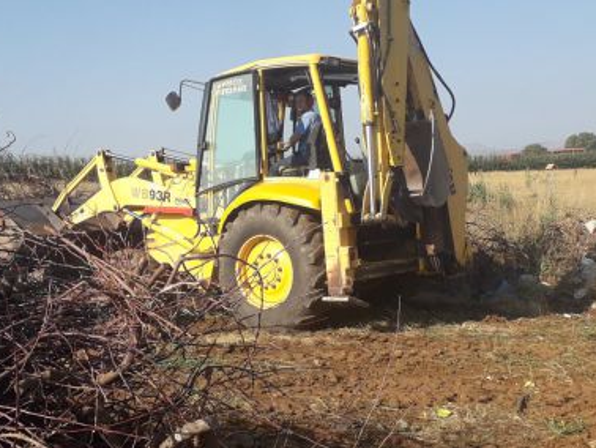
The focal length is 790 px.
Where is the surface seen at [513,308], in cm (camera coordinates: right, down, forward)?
(223, 88, 836)

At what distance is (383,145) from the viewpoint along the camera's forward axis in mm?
7034

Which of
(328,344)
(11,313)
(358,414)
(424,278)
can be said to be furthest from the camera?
(424,278)

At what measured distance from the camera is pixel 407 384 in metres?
5.40

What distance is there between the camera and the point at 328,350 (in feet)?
20.9

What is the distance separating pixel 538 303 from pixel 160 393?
21.4 feet

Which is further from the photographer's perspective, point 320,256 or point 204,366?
point 320,256

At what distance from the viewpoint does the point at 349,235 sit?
21.8ft

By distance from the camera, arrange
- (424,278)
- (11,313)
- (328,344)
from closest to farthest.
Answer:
(11,313) → (328,344) → (424,278)

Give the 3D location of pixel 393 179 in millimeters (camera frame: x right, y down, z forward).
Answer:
(841, -395, 7114)

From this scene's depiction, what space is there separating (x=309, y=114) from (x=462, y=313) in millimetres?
2627

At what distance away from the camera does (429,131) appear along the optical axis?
7.42m

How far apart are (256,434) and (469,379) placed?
6.81 ft

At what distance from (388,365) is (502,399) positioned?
0.99 meters

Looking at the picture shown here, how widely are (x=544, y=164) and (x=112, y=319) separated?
38533mm

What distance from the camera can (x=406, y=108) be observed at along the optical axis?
292 inches

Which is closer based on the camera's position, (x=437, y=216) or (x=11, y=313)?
(x=11, y=313)

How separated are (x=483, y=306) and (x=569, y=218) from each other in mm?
3518

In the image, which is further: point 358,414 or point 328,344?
point 328,344

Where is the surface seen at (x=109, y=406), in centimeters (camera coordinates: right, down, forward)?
(-66, 64, 274)

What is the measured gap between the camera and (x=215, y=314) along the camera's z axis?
313cm

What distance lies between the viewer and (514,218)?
37.2ft

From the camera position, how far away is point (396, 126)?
7135 mm
